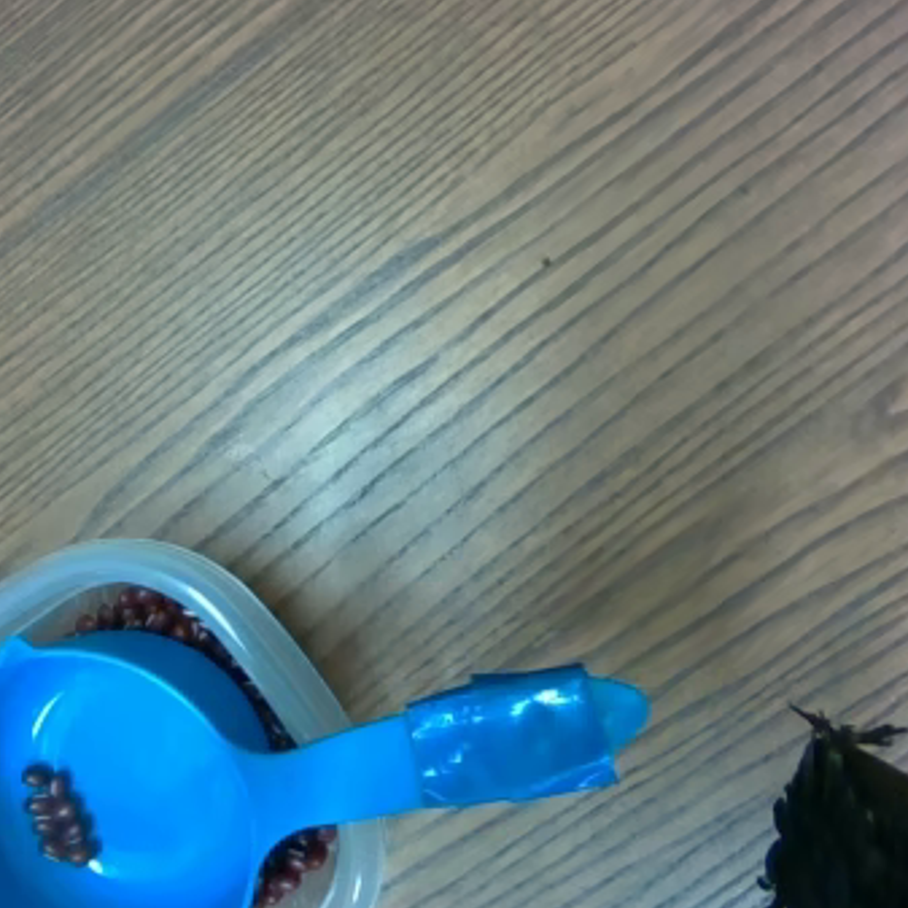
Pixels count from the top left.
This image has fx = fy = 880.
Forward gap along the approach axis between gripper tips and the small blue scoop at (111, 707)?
11.2 centimetres
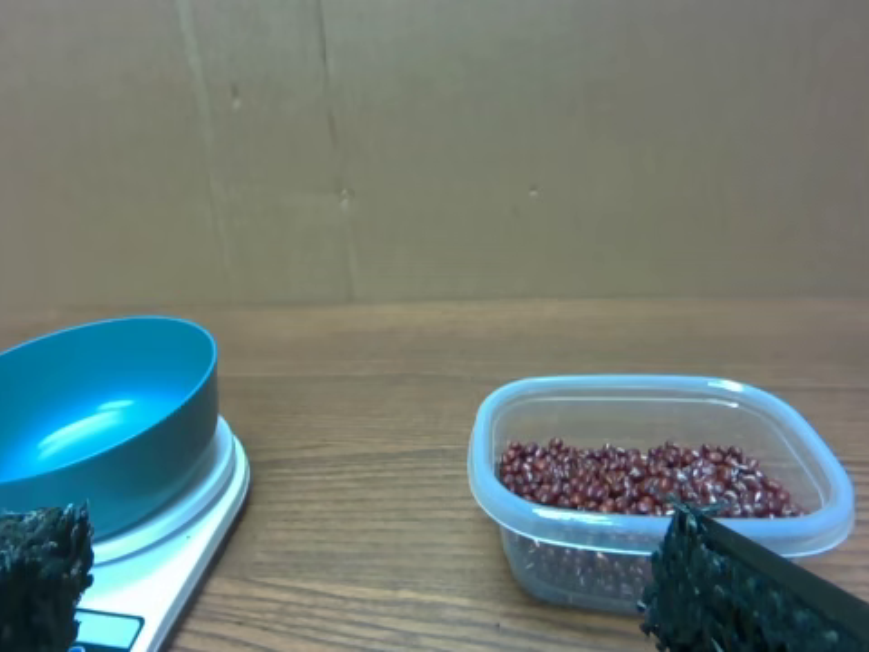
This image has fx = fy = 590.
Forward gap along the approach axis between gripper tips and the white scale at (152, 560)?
15.8 centimetres
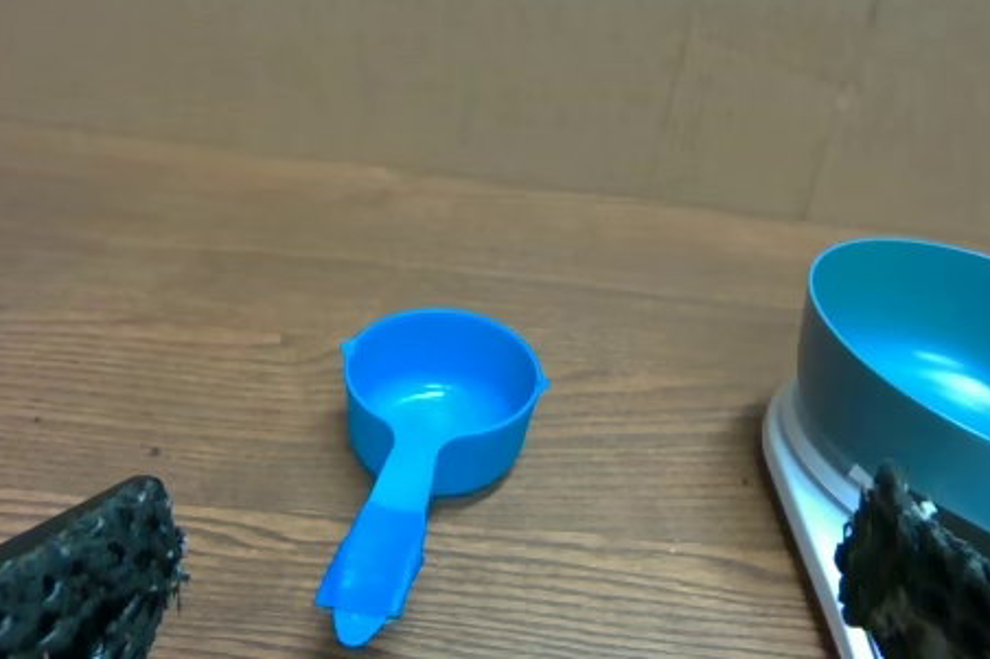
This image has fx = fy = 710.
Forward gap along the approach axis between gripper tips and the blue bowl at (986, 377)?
23.5 centimetres
